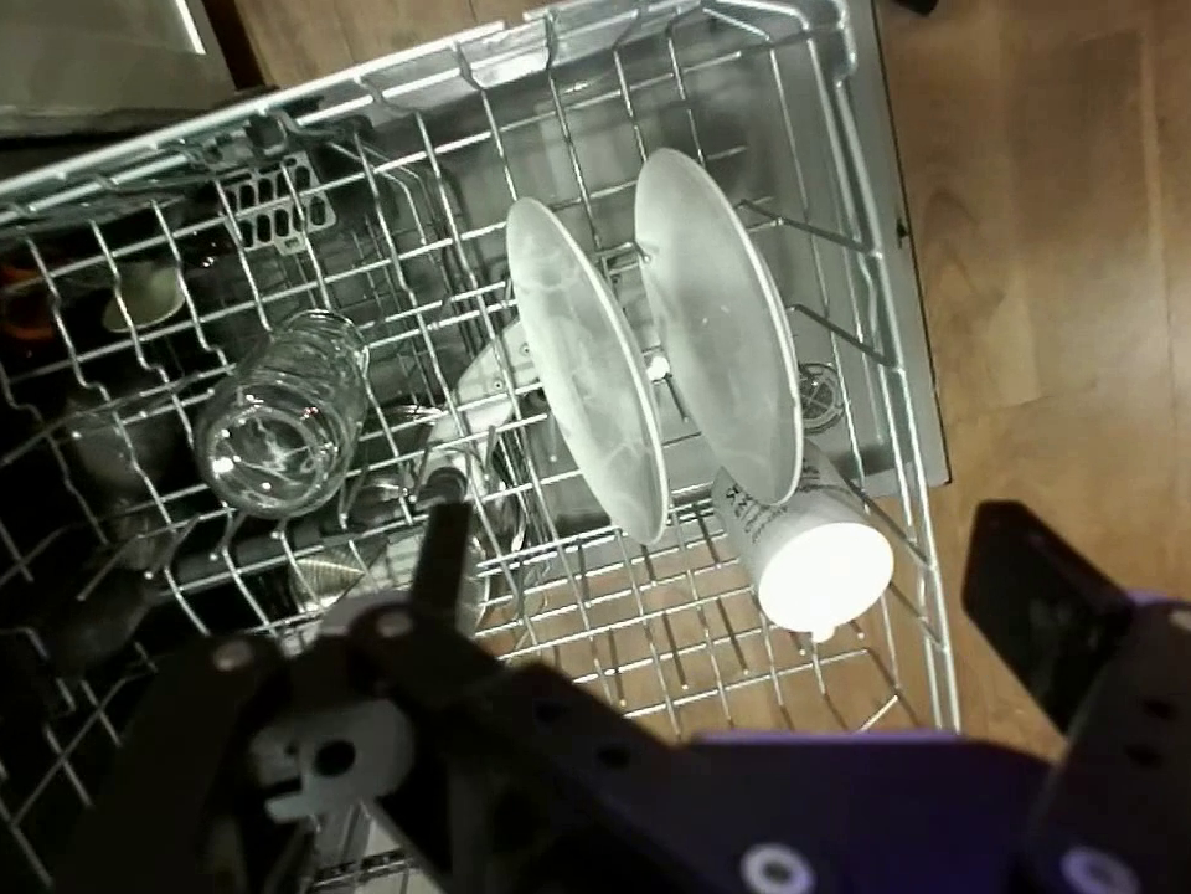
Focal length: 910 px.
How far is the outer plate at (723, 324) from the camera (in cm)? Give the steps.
Physical size ≈ 19.2 cm
Edges: (659, 149), (785, 502)
Size in the image = √((785 − 659)² + (502 − 149)²) = 375 px
Depth = focal length × physical size / size in the image = 910 × 19.2 / 375 = 46.6 cm
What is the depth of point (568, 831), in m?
0.081
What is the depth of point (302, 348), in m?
0.490
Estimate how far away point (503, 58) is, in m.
0.407
